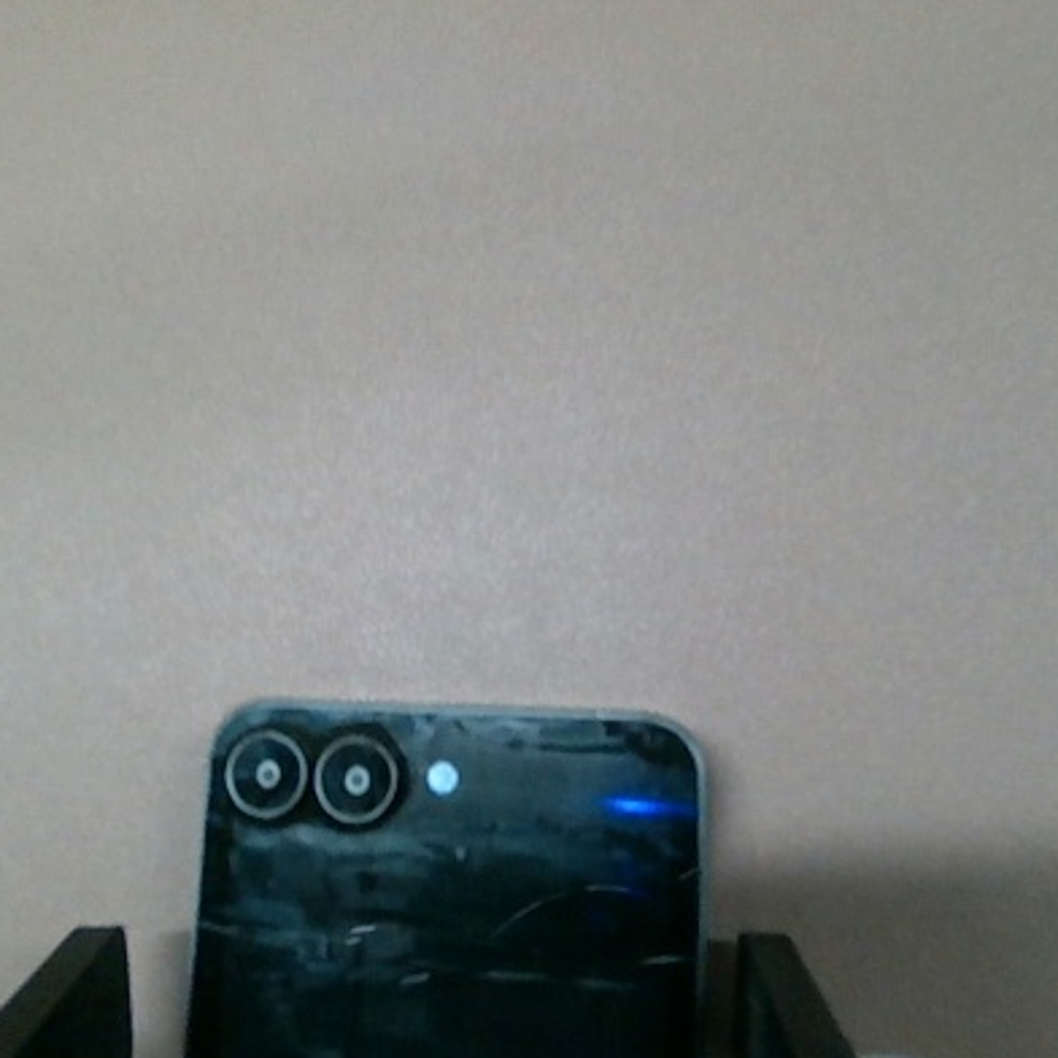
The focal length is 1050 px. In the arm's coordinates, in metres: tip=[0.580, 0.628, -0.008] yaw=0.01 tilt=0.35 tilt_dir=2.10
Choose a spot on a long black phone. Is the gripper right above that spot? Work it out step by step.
Long black phone: pixel (441, 1021)
Spot straight below the gripper: (442, 959)
Gap right in the picture ≈ 0.004 m
Gap up in the picture ≈ -0.005 m
Picture right, in the arm's axes = (cos(yaw), sin(yaw)) = (cos(0.01), sin(0.01)) = (1.000, 0.010)
Picture up, in the arm's axes = (-sin(yaw), cos(yaw)) = (-0.010, 1.000)
Move = gap right · picture right + gap up · picture up = 0.004 · (1.000, 0.010) + (-0.005) · (-0.010, 1.000) = (0.004, -0.005) m
Goal = tip + move = (0.580, 0.628) + (0.004, -0.005) = (0.584, 0.623) m
Distance to move = √(0.004² + (-0.005)²) = 0.006 m
Lined up (within 0.02 m)? 0.006 < 0.02, so yes
